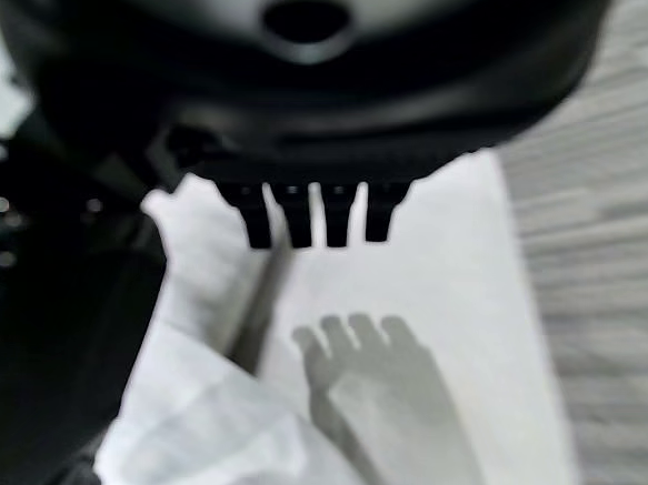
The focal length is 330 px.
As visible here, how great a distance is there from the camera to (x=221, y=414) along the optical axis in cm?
16.6

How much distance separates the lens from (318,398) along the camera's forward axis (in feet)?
0.65

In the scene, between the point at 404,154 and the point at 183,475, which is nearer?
the point at 404,154

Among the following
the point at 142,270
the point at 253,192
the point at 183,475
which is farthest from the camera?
the point at 183,475

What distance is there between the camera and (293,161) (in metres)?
0.07

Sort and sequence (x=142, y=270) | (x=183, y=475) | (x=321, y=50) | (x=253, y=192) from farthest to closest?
(x=183, y=475) > (x=253, y=192) > (x=142, y=270) > (x=321, y=50)

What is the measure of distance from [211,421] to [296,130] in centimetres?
16.2

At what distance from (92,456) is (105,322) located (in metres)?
0.04

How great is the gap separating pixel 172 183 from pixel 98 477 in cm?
8.4

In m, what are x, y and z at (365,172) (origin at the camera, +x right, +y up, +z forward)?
(0.009, 0.015, 0.074)

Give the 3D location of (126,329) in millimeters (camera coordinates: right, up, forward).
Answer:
(-37, -16, 63)

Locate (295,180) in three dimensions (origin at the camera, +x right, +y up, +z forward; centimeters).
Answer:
(-0.7, 1.4, 7.8)

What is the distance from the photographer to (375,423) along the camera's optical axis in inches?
7.09

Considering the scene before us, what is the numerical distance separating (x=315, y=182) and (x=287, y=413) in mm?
137

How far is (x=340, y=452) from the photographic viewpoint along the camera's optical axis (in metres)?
0.17

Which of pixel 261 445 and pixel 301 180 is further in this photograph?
pixel 261 445

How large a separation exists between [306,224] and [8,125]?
0.58 m

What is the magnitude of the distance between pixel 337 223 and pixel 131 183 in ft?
0.25

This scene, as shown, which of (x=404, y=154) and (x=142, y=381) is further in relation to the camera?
(x=142, y=381)

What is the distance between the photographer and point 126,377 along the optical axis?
0.215 feet

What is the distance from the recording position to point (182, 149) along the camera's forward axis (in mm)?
61

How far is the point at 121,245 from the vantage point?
60mm

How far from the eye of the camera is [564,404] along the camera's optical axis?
1.440 ft
